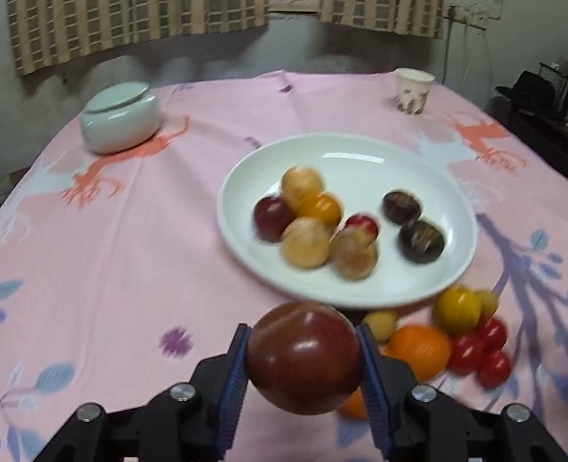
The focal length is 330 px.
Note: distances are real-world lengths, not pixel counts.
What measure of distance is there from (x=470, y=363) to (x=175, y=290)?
24.1 centimetres

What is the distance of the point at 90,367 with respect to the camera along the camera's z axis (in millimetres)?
203

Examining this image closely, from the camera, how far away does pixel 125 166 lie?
41.3 cm

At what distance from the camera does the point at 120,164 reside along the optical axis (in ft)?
1.37

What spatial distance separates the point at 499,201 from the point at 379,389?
396 mm

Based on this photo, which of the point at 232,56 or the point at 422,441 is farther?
the point at 232,56

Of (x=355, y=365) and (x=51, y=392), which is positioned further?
(x=51, y=392)

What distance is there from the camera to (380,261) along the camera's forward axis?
0.926 feet

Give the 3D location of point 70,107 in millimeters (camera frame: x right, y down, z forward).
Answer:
(-815, -476, 972)

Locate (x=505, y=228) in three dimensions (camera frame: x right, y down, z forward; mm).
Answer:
(265, -7, 324)

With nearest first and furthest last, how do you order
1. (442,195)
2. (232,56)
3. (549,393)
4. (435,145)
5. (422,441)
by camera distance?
1. (422,441)
2. (549,393)
3. (442,195)
4. (435,145)
5. (232,56)

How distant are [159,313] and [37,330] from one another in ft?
0.41

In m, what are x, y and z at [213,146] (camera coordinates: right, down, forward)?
(-0.102, -0.121, 0.446)

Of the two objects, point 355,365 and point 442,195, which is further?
point 442,195

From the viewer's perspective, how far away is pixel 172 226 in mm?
322

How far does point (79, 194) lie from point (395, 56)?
3.906ft

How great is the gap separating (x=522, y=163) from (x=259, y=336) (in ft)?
1.76

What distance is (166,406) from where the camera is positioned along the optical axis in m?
0.07

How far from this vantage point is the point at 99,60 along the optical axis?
904mm

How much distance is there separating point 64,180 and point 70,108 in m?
0.86

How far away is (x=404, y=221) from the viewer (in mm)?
310

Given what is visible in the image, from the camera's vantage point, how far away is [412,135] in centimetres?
48.4

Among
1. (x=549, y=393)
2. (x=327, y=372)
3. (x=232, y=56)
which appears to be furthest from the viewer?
(x=232, y=56)
